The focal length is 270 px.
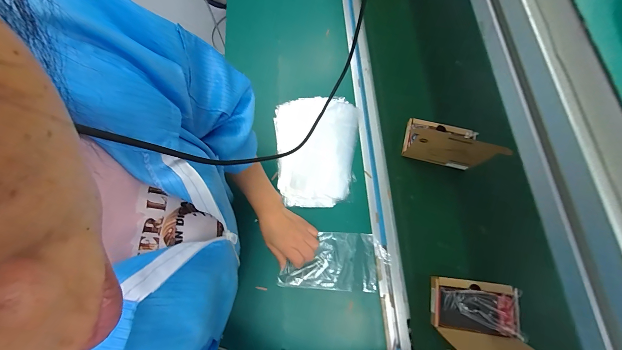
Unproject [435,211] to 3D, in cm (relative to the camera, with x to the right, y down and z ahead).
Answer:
(24.6, 7.2, 53.2)

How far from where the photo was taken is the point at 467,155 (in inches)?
18.79

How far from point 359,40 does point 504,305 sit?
1.993ft

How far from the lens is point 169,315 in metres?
0.210

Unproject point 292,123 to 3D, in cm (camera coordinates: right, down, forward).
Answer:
(-4.0, -11.3, 58.6)

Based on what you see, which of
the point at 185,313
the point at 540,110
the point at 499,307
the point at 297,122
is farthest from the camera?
the point at 297,122

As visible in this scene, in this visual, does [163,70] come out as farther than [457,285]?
No

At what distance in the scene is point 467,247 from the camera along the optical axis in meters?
0.506

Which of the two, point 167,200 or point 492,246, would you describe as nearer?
point 167,200

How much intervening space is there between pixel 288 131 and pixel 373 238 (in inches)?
11.17

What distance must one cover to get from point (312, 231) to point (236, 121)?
23.5 centimetres

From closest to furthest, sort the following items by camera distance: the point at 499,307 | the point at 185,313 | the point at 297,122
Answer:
the point at 185,313 → the point at 499,307 → the point at 297,122

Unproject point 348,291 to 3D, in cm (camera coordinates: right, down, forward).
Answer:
(6.8, 21.1, 48.9)

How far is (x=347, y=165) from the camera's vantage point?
554 millimetres

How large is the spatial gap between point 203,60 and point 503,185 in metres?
0.540

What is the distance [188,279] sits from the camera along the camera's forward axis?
0.762 ft

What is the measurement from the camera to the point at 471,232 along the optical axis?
1.671ft

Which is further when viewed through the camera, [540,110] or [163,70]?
[163,70]

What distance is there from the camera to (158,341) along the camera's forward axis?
196mm

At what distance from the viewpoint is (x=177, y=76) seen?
0.815ft

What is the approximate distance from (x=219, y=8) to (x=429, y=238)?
1687mm

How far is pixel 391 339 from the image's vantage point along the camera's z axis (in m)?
0.465

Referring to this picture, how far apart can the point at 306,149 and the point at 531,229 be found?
0.431m
